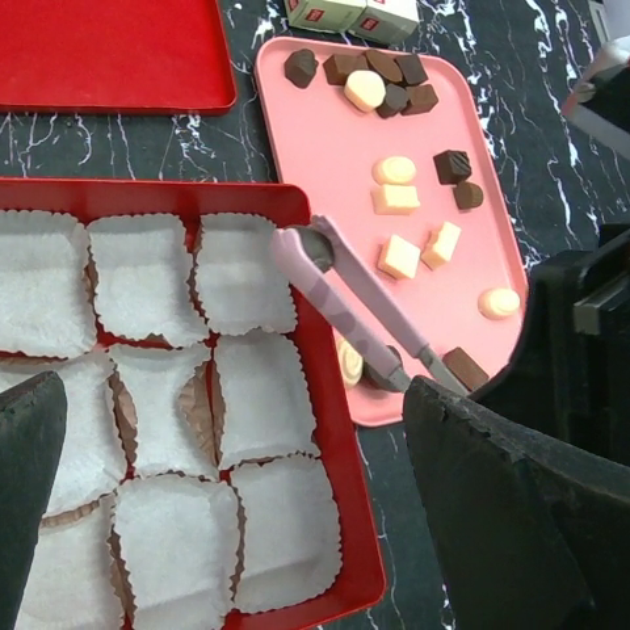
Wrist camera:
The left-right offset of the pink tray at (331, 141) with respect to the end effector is 7.3 centimetres right.
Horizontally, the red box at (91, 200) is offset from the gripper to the left.
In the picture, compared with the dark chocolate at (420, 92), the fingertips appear lower.
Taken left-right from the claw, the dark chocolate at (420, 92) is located 15.6 centimetres right.
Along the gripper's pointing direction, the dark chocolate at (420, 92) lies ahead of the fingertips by 37.9 centimetres.
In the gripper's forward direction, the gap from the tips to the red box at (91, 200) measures 17.7 centimetres.
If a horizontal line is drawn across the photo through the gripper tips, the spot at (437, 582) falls below it.
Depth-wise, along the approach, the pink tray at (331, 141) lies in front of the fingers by 31.6 centimetres.
